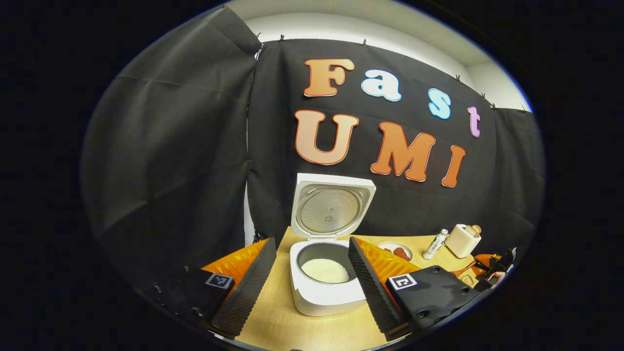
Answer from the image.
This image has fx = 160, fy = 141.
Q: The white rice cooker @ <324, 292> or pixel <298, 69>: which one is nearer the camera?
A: The white rice cooker @ <324, 292>.
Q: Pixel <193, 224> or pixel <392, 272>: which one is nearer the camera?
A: Pixel <392, 272>.
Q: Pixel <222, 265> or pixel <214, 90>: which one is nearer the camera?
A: Pixel <222, 265>.
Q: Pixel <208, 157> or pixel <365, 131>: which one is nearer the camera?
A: Pixel <208, 157>.
